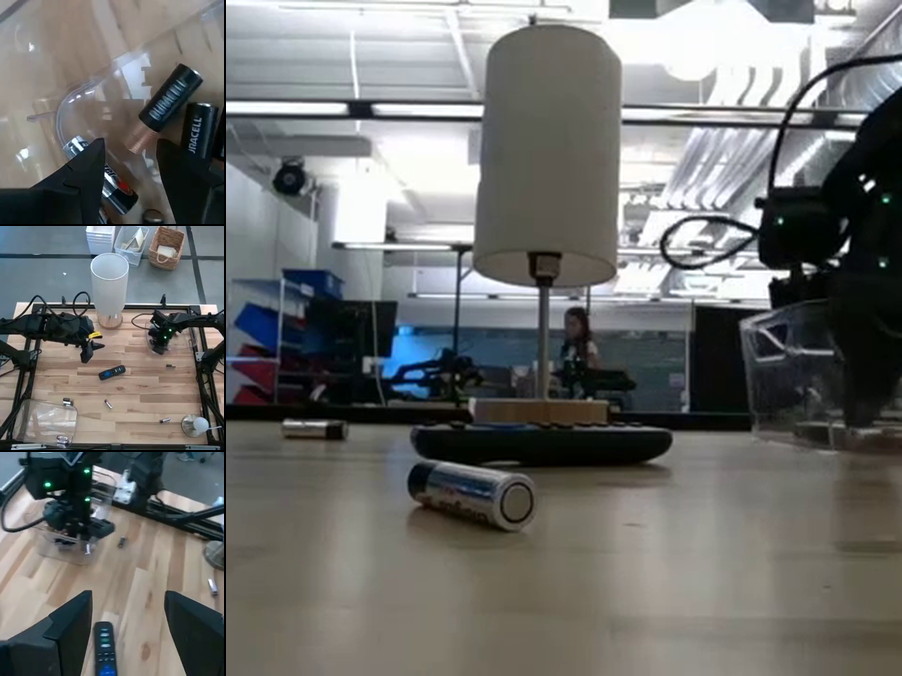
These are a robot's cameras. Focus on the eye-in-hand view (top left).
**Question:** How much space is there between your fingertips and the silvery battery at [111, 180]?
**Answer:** 24 millimeters

